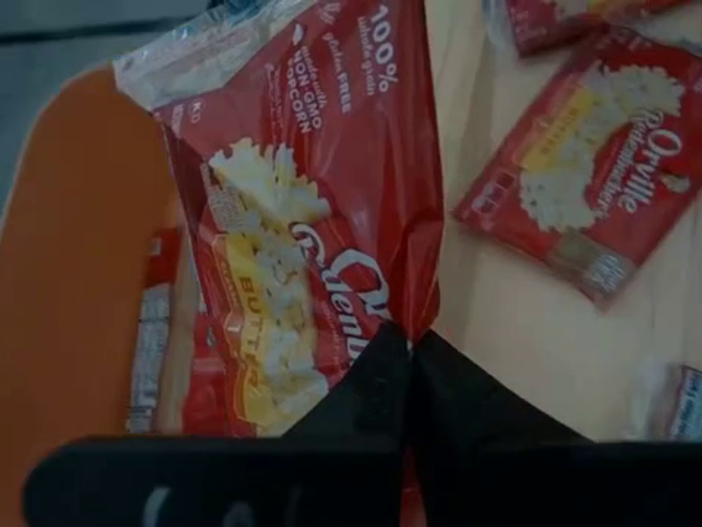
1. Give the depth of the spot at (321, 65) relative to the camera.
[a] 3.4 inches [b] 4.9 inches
[b]
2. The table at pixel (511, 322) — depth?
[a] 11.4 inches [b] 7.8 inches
[a]
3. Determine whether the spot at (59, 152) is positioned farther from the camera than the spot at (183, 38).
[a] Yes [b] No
[a]
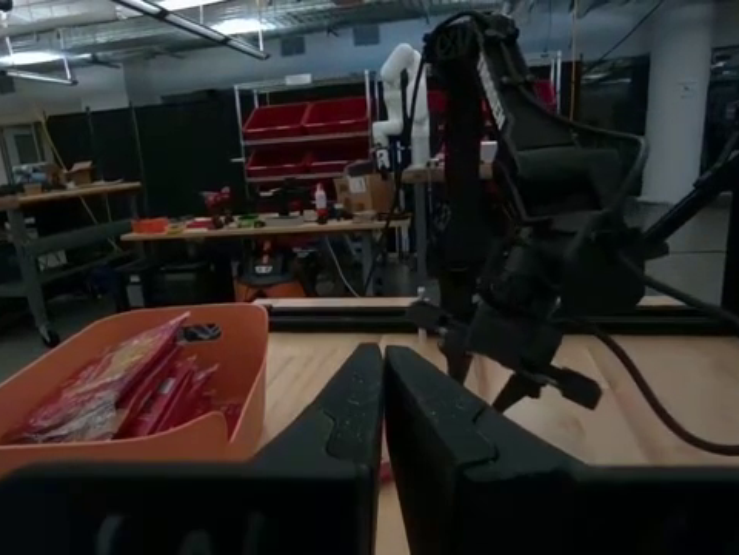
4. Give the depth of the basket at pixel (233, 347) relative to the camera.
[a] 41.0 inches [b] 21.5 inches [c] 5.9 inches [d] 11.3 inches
[b]
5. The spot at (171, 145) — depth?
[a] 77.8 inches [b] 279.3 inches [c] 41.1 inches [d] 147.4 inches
[d]
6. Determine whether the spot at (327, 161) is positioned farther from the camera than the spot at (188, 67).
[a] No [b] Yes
[a]
